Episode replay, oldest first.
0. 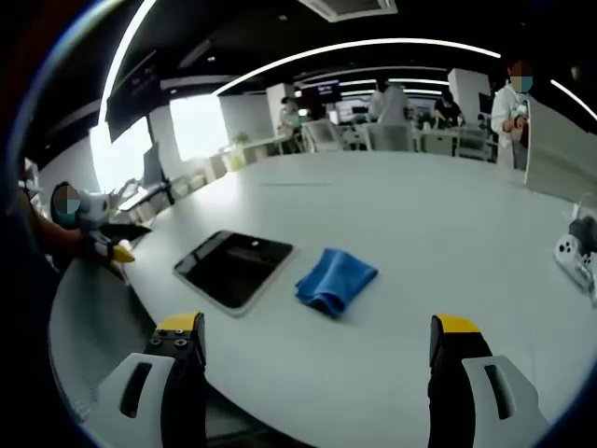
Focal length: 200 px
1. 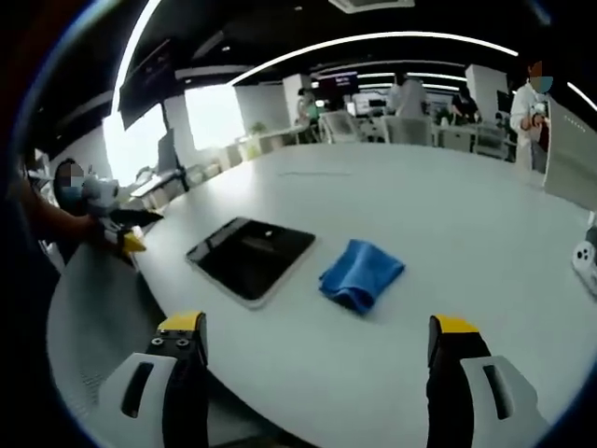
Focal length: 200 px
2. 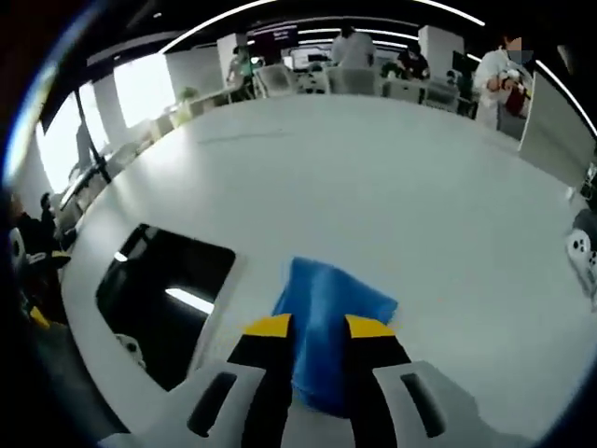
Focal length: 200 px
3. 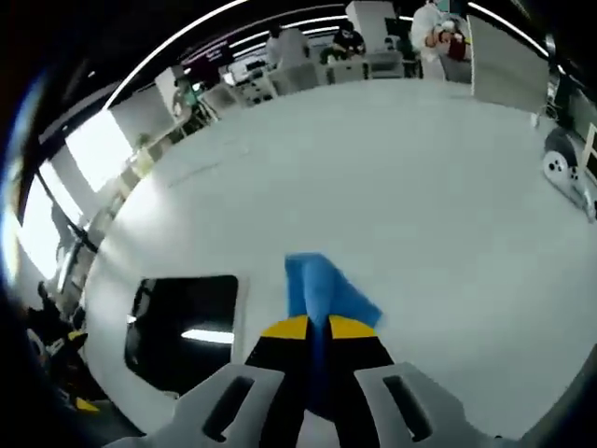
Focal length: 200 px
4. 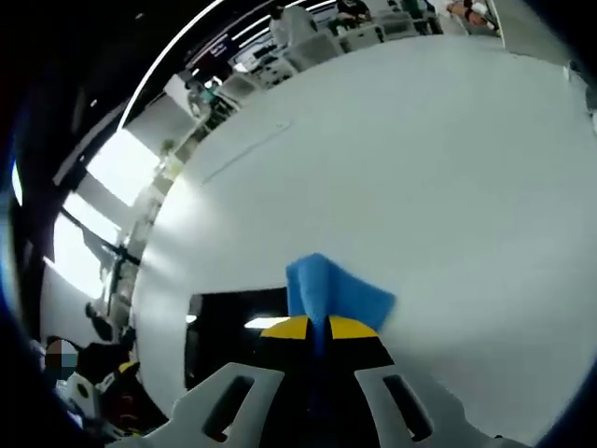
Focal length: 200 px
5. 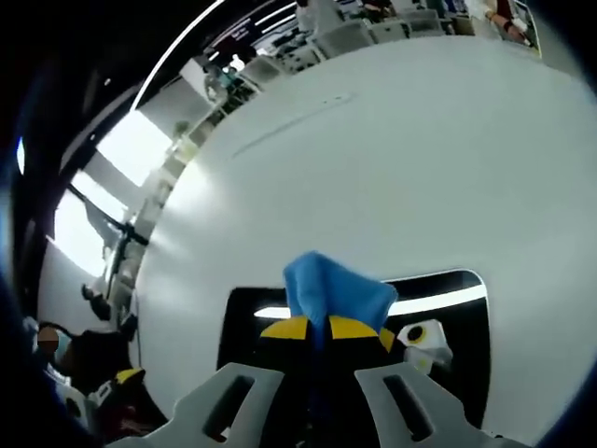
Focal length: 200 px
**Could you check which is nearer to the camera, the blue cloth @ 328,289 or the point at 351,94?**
The blue cloth @ 328,289.

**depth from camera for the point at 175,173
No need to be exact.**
357 centimetres.

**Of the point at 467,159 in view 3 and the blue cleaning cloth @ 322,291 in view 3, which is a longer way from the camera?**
The point at 467,159 in view 3.

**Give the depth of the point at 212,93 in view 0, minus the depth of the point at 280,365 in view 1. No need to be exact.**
397 centimetres.

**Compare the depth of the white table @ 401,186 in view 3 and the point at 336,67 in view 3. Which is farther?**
The point at 336,67 in view 3.

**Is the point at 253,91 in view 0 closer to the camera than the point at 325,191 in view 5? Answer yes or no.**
No.

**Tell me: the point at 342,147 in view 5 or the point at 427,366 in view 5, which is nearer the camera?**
The point at 427,366 in view 5.

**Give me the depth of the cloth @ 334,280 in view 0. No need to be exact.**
23 centimetres.

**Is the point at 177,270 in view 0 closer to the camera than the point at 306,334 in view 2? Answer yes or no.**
No.

